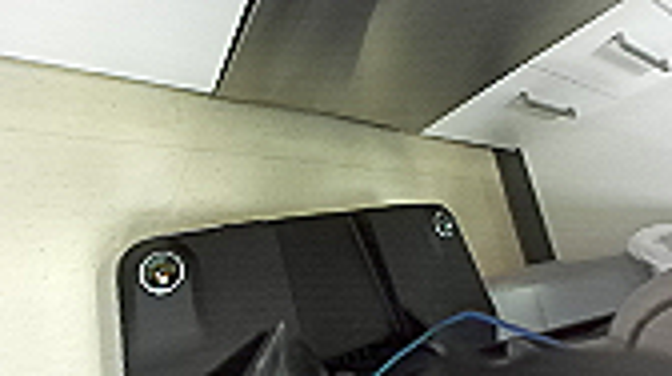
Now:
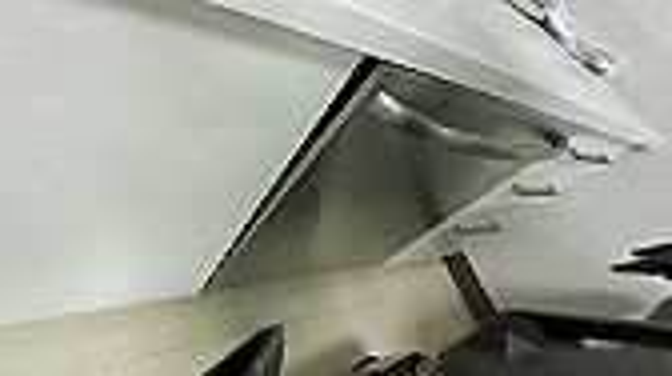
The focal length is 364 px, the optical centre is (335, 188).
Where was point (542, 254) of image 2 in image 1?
[620, 157]
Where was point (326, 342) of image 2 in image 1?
[342, 190]
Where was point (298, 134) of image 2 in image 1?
out of view
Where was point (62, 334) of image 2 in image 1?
[75, 98]
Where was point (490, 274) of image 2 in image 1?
[546, 176]
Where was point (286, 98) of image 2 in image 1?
out of view
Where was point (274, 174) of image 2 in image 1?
out of view
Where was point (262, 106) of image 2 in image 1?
out of view
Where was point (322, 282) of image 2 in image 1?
[352, 134]
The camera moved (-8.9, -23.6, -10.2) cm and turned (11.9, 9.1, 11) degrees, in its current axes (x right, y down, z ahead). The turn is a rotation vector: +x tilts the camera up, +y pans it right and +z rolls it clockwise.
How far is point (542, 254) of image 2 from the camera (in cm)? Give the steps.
In image 1: (620, 157)
Lens distortion: small
Corrected for the turn = (620, 157) rotated by (-11.9, -9.1, -11) degrees = (532, 189)
Shift in y = 189 - 254 = -65 px
Pixels from centre = 189 - 188 = 1 px
Depth = (focal length * move down - pixels from centre * move ahead) / shift = (364 * (-23.6) - 1 * (-10.2)) / (-65) = (-8590.4 - (-10.2)) / (-65) = -8580.2 / (-65) = 132.0 cm
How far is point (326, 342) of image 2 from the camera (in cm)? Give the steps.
In image 1: (342, 190)
Lens distortion: small
Corrected for the turn = (342, 190) rotated by (-11.9, -9.1, -11) degrees = (291, 271)
Shift in y = 271 - 342 = -71 px
Pixels from centre = 271 - 188 = 83 px
Depth = (focal length * move down - pixels from centre * move ahead) / shift = (364 * (-23.6) - 83 * (-10.2)) / (-71) = (-8590.4 - (-846.6)) / (-71) = -7743.8 / (-71) = 109.1 cm
